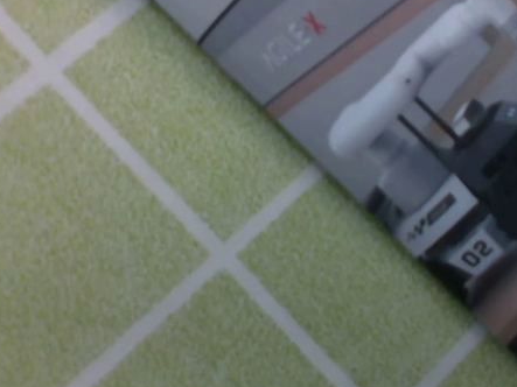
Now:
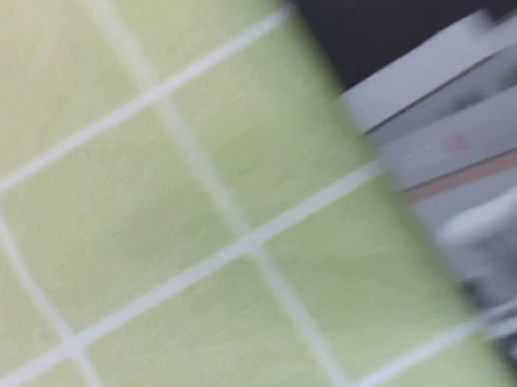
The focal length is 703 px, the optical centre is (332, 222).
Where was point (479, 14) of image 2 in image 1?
out of view
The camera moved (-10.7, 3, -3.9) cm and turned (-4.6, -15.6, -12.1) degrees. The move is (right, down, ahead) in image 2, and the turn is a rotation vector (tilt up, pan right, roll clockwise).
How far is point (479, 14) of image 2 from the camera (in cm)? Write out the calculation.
In image 1: out of view, so can't triangulate
Depth by eye ≈ 17.5 cm
